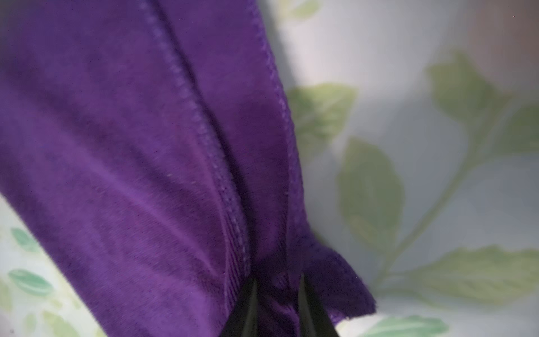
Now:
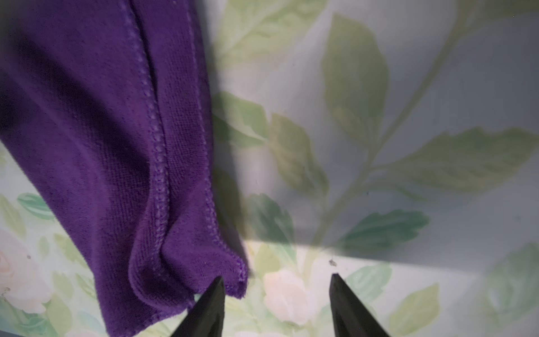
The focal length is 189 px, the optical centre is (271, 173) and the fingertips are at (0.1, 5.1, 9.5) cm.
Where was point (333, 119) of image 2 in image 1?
[349, 227]
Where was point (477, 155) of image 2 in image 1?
[495, 270]
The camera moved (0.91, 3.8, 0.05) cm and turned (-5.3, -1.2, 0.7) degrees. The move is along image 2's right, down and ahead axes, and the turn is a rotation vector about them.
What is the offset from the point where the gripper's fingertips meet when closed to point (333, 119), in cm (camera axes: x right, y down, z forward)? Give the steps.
In image 1: (349, 227)
Lens distortion: small
Without the rotation = (349, 227) rotated by (5.3, 1.2, -0.7) degrees = (352, 208)
Shift in y = 208 - 119 = 89 px
Pixels from centre = 208 - 173 = 35 px
Depth = (focal length * move down - pixels from centre * move ahead) / shift = (189 * 3.8 - 35 * 0.05) / 89 = (718.2 - 1.75) / 89 = 716.45 / 89 = 8.1 cm
Right of the camera = (x - centre x) * depth / focal length = (333 - 271) * 8.1 / 189 = 2.7 cm
Down from the camera = (y - centre y) * depth / focal length = (119 - 173) * 8.1 / 189 = -2.3 cm
From the fingertips = (right, down, depth) - fingertips = (2.7, -2.3, 8.1) - (0.1, 5.1, 9.5) = (2.6, -7.4, -1.4) cm
Is that point where the fingertips would close? no
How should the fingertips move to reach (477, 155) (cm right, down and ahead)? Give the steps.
In image 1: (495, 270)
Lens distortion: small
Without the rotation = (495, 270) rotated by (5.3, 1.2, -0.7) degrees = (496, 248)
Shift in y = 248 - 155 = 93 px
Pixels from centre = 248 - 173 = 75 px
Depth = (focal length * move down - pixels from centre * move ahead) / shift = (189 * 3.8 - 75 * 0.05) / 93 = (718.2 - 3.75) / 93 = 714.45 / 93 = 7.7 cm
Right of the camera = (x - centre x) * depth / focal length = (477 - 271) * 7.7 / 189 = 8.4 cm
Down from the camera = (y - centre y) * depth / focal length = (155 - 173) * 7.7 / 189 = -0.7 cm
From the fingertips = (right, down, depth) - fingertips = (8.4, -0.7, 7.7) - (0.1, 5.1, 9.5) = (8.3, -5.8, -1.8) cm
Is that point where the fingertips would close? no
